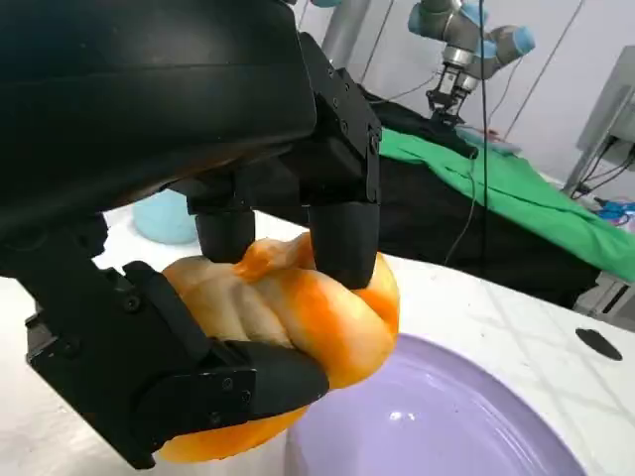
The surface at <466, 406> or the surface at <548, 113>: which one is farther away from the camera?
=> The surface at <548, 113>.
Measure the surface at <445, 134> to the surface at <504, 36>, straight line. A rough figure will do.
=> 16in.
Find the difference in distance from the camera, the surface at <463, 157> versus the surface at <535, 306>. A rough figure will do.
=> 17in.
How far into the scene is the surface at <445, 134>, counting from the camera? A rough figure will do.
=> 42in.
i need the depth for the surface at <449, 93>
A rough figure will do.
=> 42in.
